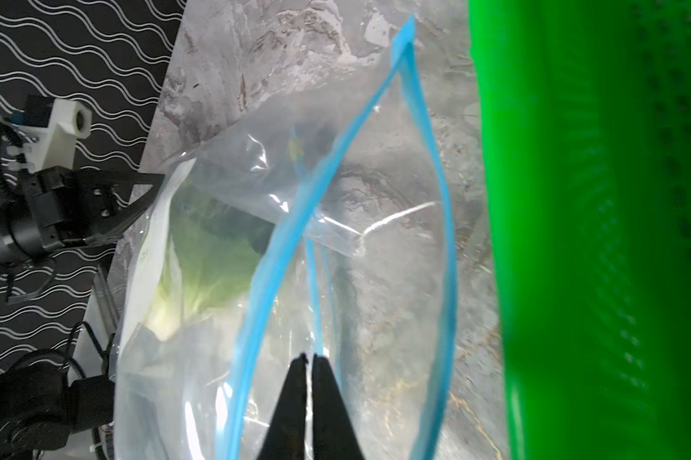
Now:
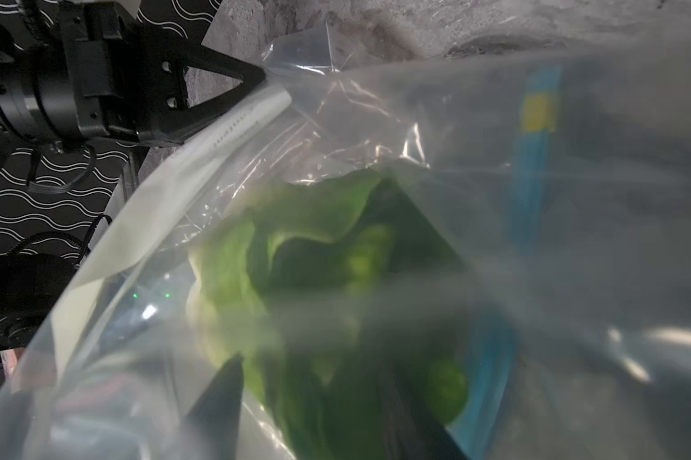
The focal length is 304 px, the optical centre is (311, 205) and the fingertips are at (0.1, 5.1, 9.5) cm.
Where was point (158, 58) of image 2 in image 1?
[91, 188]
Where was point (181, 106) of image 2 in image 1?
[113, 213]
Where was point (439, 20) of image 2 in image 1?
[265, 121]
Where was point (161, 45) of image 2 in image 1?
[91, 180]
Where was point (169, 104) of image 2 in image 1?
[103, 214]
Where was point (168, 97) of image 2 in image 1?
[101, 210]
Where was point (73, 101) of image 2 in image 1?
[37, 231]
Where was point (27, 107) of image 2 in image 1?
[5, 243]
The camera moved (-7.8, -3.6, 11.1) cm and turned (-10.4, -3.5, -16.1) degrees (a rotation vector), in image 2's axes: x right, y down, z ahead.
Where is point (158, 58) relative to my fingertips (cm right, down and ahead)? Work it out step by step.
In image 1: (91, 188)
Lens distortion: small, but non-square pixels can throw off triangulation
Estimated depth ≈ 19.9 cm
Right of the camera ≈ -10.0 cm
Down from the camera ≈ -9.0 cm
Offset = (right, down, depth) - fingertips = (-10.0, -9.0, 19.9) - (0.1, 5.1, 9.5) = (-10.1, -14.1, 10.4) cm
Would closing now pinch that exact spot? no
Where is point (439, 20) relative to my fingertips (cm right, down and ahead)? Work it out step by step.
In image 1: (265, 121)
Lens distortion: small
Without the rotation = (265, 121) rotated by (10.4, 3.5, 16.1) degrees = (316, 51)
Shift in x = 316 - 439 = -123 px
Pixels from centre = 316 - 311 = 5 px
Depth = (focal length × move right - pixels from centre × move ahead) / shift = (304 × (-7.8) - 5 × 11.1) / (-123) = (-2371.2 - 55.5) / (-123) = -2426.7 / (-123) = 19.7 cm
Right of the camera ≈ 8.3 cm
Down from the camera ≈ -11.1 cm
Offset = (right, down, depth) - fingertips = (8.3, -11.1, 19.7) - (0.1, 5.1, 9.5) = (8.2, -16.2, 10.2) cm
Would closing now pinch that exact spot? no
